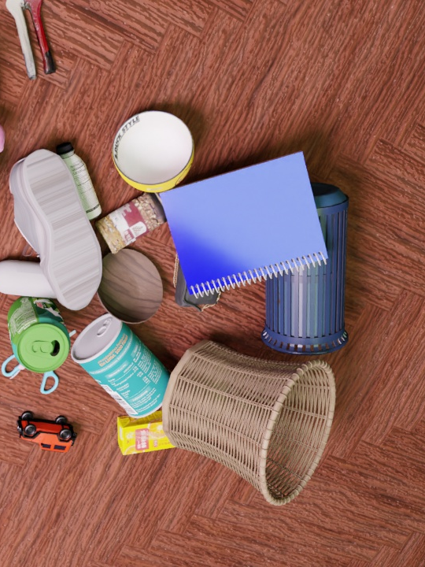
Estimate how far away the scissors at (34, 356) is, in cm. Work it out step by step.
Edges: (66, 334), (40, 392)
Actual size across the line of sight ≈ 10.3 cm
Size in the image = √((66 - 40)² + (392 - 334)²) = 64 px
Focal length ≈ 720 px
Distance = focal length × actual size / size in the image = 720 × 10.3 / 64 = 115.9 cm
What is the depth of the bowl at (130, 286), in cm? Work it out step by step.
Edges: (129, 247), (129, 324)
Actual size across the line of sight ≈ 11.9 cm
Size in the image = 324 - 247 = 77 px
Distance = focal length × actual size / size in the image = 720 × 11.9 / 77 = 111.3 cm
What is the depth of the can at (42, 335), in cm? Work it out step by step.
Edges: (39, 297), (39, 372)
Actual size across the line of sight ≈ 11.2 cm
Size in the image = 372 - 297 = 75 px
Distance = focal length × actual size / size in the image = 720 × 11.2 / 75 = 107.5 cm
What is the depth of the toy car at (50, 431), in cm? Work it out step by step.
Edges: (16, 427), (76, 436)
Actual size across the line of sight ≈ 10.0 cm
Size in the image = √((76 - 16)² + (436 - 427)²) = 61 px
Distance = focal length × actual size / size in the image = 720 × 10.0 / 61 = 118.0 cm
